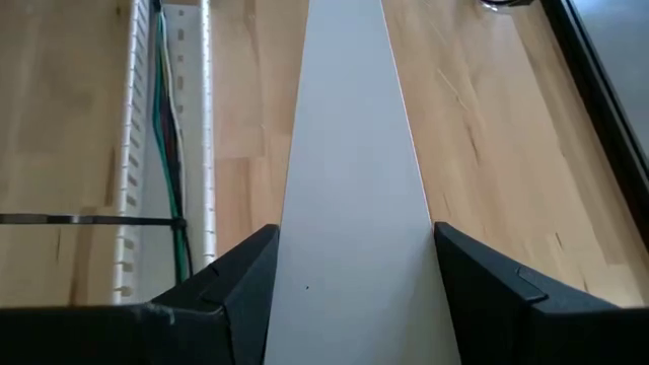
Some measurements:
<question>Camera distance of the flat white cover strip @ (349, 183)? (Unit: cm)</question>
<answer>10.7</answer>
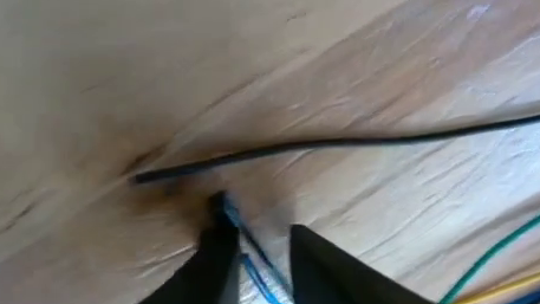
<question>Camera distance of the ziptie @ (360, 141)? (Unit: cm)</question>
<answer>10.0</answer>
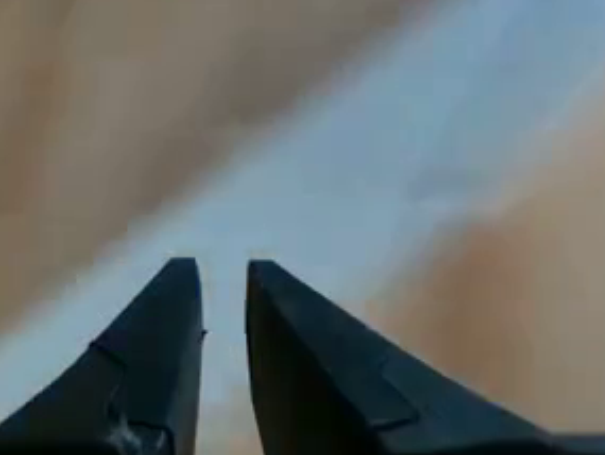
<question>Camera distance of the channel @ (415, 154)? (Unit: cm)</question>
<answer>28.4</answer>
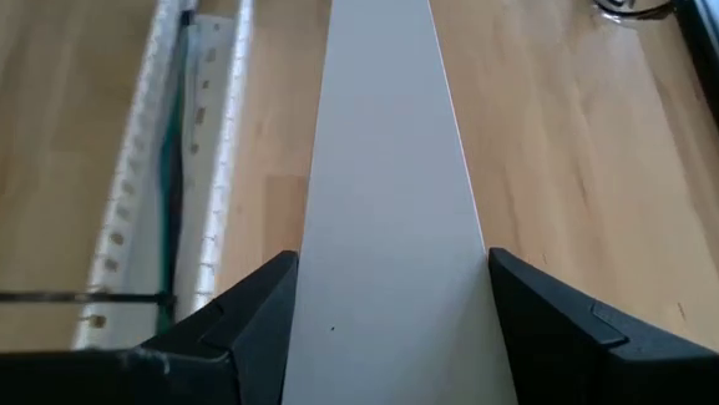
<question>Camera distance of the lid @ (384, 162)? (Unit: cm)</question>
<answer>11.7</answer>
